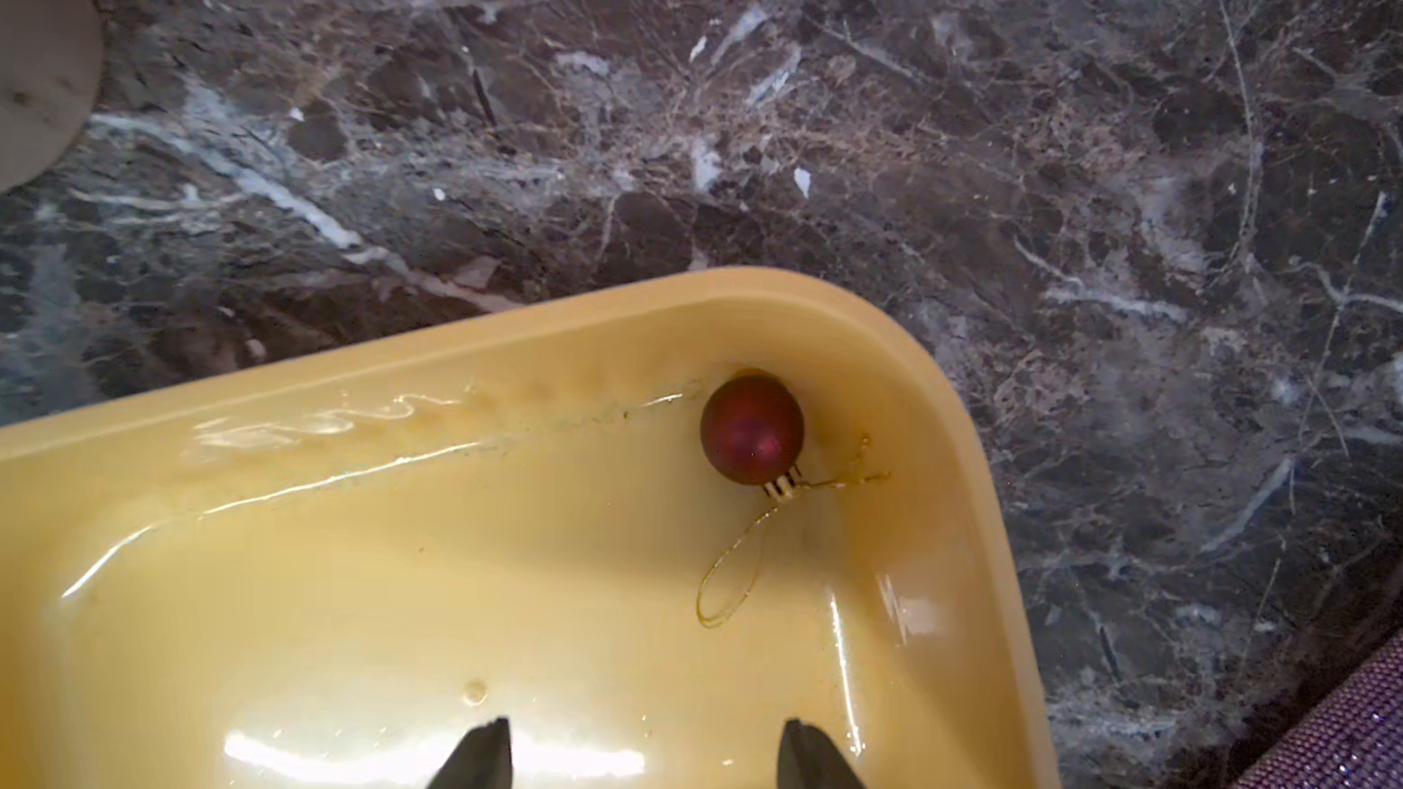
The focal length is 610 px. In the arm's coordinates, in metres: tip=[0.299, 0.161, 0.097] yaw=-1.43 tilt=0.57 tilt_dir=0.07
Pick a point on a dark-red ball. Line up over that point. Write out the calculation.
Dark-red ball: pixel (753, 418)
Where the gripper would land: (630, 635)
Offset right in the picture: about 0.031 m
Offset up in the picture: about 0.055 m
Picture right, in the arm's axes = (cos(yaw), sin(yaw)) = (cos(-1.43), sin(-1.43)) = (0.140, -0.990)
Picture up, in the arm's axes = (-sin(yaw), cos(yaw)) = (0.990, 0.140)
Move = offset right * picture right + offset up * picture up = 0.031 * (0.140, -0.990) + 0.055 * (0.990, 0.140) = (0.059, -0.023) m
Target = tip + move = (0.299, 0.161) + (0.059, -0.023) = (0.358, 0.138) m
Distance to move = sqrt(0.059^2 + (-0.023)^2) = 0.063 m
Already lined up (within 0.02 m)? 0.063 >= 0.02, so no
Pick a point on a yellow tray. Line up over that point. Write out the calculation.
Yellow tray: pixel (158, 626)
Where the gripper would land: (630, 635)
Offset right in the picture: about -0.128 m
Offset up in the picture: about 0.003 m
Picture right, in the arm's axes = (cos(yaw), sin(yaw)) = (cos(-1.43), sin(-1.43)) = (0.140, -0.990)
Picture up, in the arm's axes = (-sin(yaw), cos(yaw)) = (0.990, 0.140)
Move = offset right * picture right + offset up * picture up = -0.128 * (0.140, -0.990) + 0.003 * (0.990, 0.140) = (-0.015, 0.127) m
Target = tip + move = (0.299, 0.161) + (-0.015, 0.127) = (0.284, 0.288) m
Distance to move = sqrt((-0.015)^2 + 0.127^2) = 0.128 m
Already lined up (within 0.02 m)? 0.128 >= 0.02, so no
